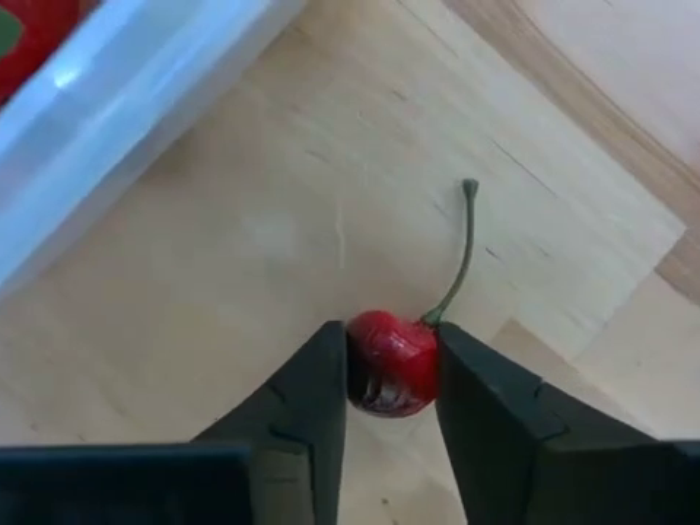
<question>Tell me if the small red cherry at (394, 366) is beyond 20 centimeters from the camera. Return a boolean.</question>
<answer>False</answer>
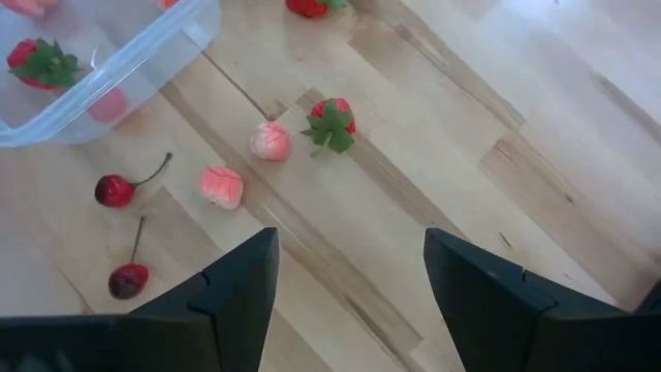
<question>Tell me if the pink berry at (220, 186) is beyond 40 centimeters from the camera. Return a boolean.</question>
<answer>False</answer>
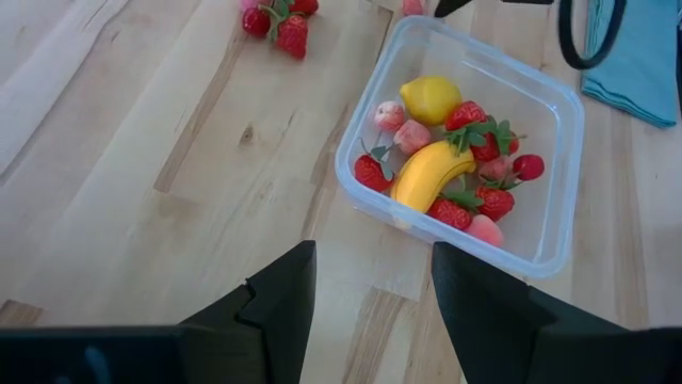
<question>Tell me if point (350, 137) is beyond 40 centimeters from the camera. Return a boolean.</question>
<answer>False</answer>
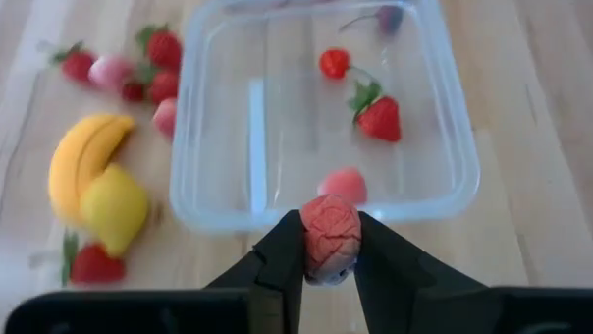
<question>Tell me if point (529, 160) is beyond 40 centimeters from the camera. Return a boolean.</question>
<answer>False</answer>
